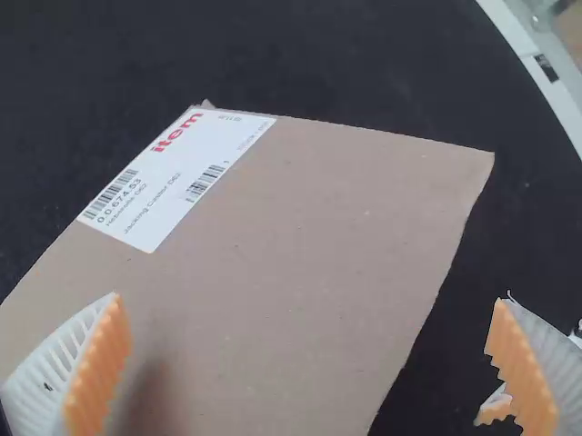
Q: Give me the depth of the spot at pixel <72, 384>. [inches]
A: 3.6 in
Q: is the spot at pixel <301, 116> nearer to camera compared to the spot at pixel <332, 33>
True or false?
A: true
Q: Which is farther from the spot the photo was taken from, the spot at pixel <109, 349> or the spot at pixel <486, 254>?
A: the spot at pixel <486, 254>
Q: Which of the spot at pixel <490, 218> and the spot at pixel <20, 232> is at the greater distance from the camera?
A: the spot at pixel <490, 218>
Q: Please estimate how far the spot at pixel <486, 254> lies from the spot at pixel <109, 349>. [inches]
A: 13.3 in
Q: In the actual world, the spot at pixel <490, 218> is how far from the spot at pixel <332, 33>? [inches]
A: 8.3 in
